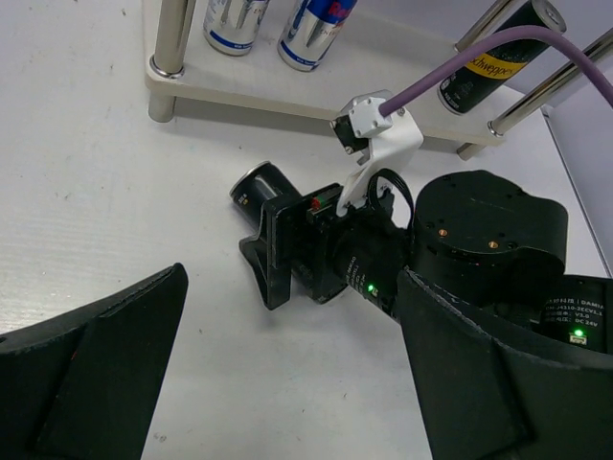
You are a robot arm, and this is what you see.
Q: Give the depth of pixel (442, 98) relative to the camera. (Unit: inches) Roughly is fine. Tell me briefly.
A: Along the camera's viewing axis, pixel (442, 98) is 20 inches out.
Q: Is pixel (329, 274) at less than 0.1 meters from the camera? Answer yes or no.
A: no
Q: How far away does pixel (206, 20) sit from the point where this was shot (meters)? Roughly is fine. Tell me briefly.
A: The range from the camera to pixel (206, 20) is 0.36 meters.
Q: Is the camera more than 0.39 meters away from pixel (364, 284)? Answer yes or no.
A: no
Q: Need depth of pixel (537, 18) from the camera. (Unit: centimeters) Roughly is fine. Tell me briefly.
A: The distance between the lens and pixel (537, 18) is 40 centimeters.
